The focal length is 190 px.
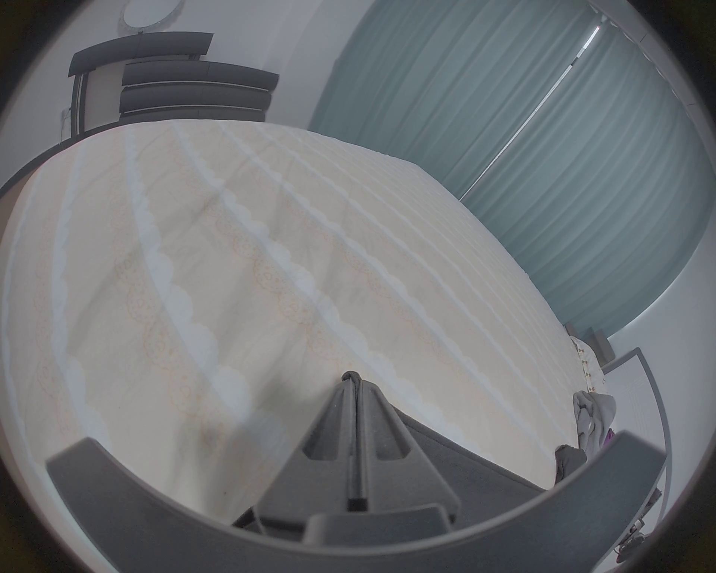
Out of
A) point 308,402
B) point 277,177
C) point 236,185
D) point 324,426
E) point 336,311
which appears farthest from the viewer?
point 277,177

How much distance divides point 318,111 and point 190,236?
220.2cm

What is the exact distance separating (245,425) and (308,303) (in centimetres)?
8.2

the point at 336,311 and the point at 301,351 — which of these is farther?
the point at 336,311

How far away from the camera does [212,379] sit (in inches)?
2.99

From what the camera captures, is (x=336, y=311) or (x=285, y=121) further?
(x=285, y=121)

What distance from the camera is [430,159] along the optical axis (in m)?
1.224

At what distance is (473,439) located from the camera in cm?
12.2

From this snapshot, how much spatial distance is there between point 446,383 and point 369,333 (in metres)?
0.083

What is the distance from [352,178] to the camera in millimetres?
309

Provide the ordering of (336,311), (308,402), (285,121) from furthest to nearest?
(285,121) > (336,311) > (308,402)

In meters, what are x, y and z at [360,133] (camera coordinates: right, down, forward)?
(0.028, -1.346, 1.426)

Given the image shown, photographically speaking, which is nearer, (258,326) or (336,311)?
(258,326)

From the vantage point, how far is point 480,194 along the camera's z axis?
1127mm

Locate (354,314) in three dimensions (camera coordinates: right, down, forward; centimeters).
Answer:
(-0.2, 2.0, 14.3)

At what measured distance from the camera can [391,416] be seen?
0.215ft

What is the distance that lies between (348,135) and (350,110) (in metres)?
0.236

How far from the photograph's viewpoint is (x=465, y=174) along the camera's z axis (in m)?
1.128

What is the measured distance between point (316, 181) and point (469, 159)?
138.1 centimetres

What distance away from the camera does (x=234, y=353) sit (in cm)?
8.9

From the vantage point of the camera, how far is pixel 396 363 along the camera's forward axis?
5.34 inches

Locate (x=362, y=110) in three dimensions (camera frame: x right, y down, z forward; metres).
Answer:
(0.050, -1.514, 1.309)

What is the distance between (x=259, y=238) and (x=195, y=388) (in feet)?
0.369
